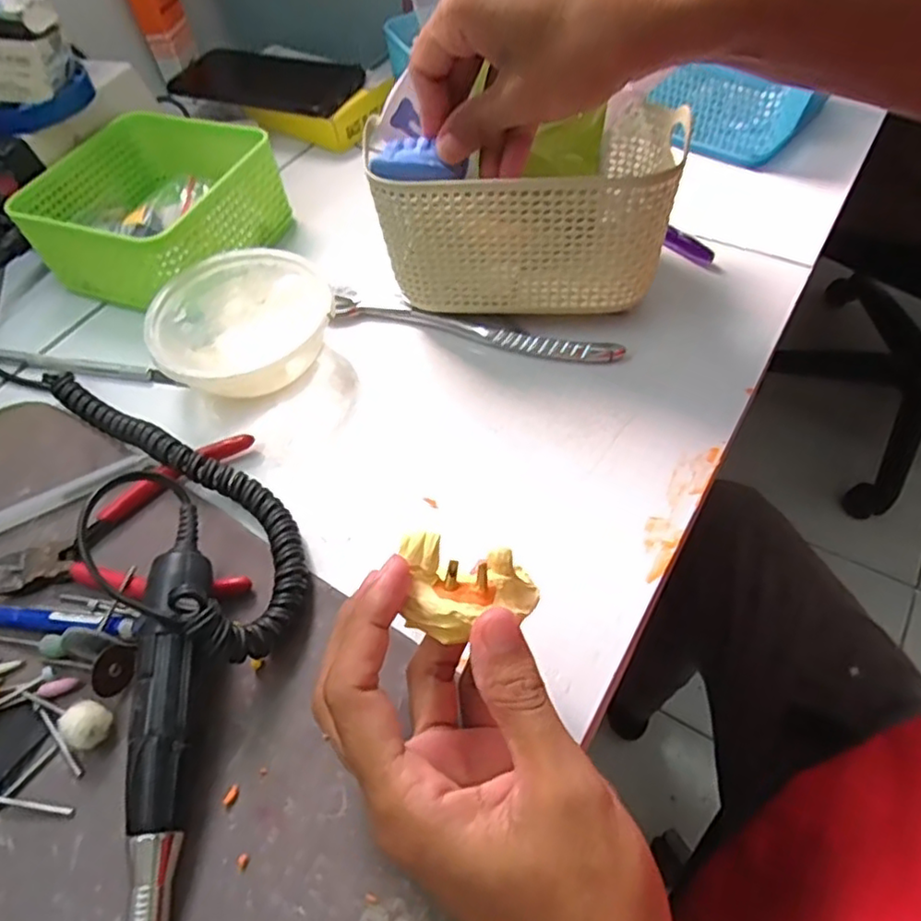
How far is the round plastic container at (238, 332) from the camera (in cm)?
37.7
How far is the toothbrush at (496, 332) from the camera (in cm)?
38.7
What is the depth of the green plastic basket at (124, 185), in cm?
43.9
